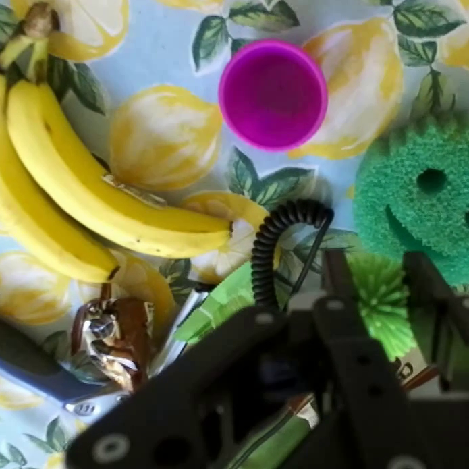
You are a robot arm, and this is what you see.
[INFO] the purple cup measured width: 2.4 inches
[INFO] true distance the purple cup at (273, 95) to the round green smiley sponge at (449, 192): 4.5 inches
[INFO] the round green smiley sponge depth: 10.4 inches
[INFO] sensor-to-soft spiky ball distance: 6.4 inches
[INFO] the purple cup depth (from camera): 11.4 inches
